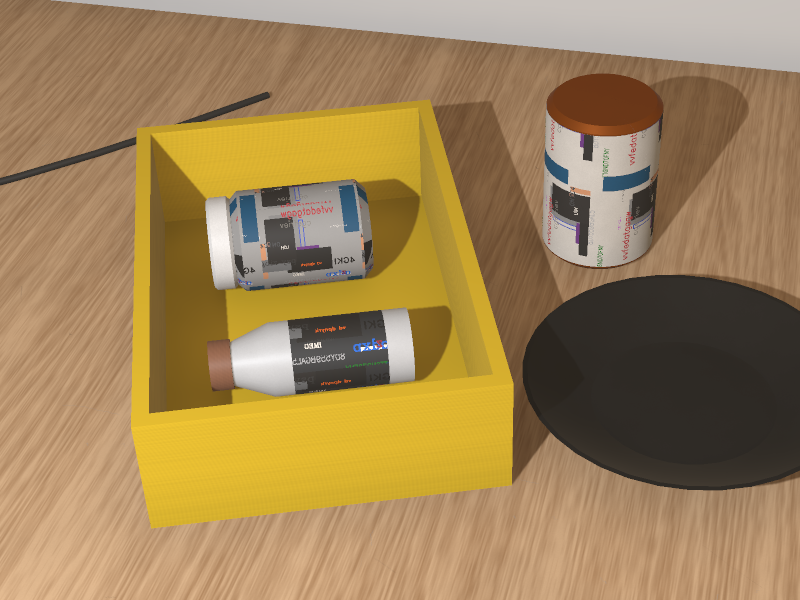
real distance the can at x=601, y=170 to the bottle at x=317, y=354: 22 cm
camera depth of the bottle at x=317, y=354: 85 cm
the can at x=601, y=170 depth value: 92 cm
